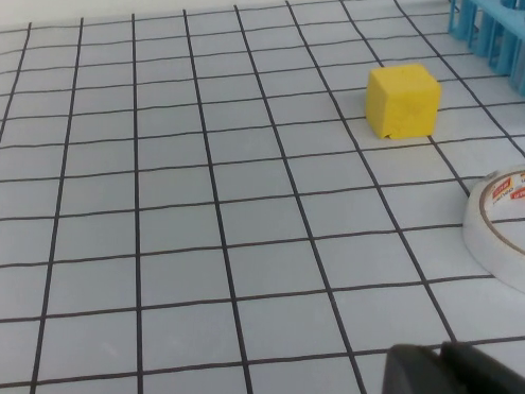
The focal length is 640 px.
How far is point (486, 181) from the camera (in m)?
0.396
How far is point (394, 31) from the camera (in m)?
0.611
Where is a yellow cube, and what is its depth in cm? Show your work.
Pixel: (403, 92)
Edges: (366, 101), (439, 101)
Size in the image = 439 - 366 = 73 px
Real size: about 5.0 cm
Depth = focal length * real size / size in the image = 640 * 5.0 / 73 = 43.8 cm
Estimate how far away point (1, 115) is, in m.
0.536
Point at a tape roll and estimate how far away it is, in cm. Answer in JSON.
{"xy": [502, 257], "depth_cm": 34.8}
